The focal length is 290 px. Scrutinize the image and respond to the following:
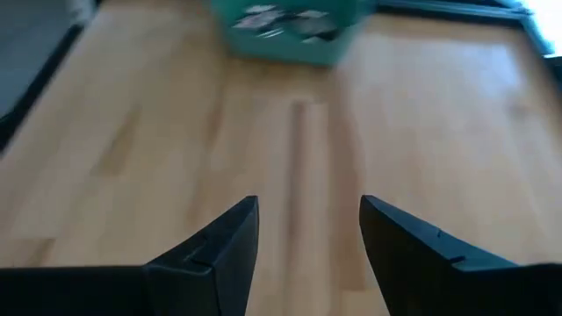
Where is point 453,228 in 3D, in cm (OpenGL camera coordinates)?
(18.3, -7.7, -31.1)

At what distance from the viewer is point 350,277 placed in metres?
0.277

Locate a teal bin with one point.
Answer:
(285, 31)

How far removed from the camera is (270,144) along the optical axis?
1.139 feet

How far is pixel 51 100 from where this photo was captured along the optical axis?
35.4 centimetres

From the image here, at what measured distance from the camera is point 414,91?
0.412 m

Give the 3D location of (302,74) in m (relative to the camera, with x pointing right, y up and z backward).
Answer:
(0.023, 0.121, -0.411)

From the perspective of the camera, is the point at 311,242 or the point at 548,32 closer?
the point at 311,242

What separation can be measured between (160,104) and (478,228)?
405 millimetres

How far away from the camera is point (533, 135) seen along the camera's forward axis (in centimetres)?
38.7

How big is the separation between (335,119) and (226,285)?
32.7cm

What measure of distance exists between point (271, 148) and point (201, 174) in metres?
0.087

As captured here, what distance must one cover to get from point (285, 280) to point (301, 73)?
27.9cm

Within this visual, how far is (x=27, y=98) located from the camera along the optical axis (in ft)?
1.155

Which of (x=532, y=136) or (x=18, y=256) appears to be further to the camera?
(x=532, y=136)

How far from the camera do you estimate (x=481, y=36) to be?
495mm

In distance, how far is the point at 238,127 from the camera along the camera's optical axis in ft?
1.166
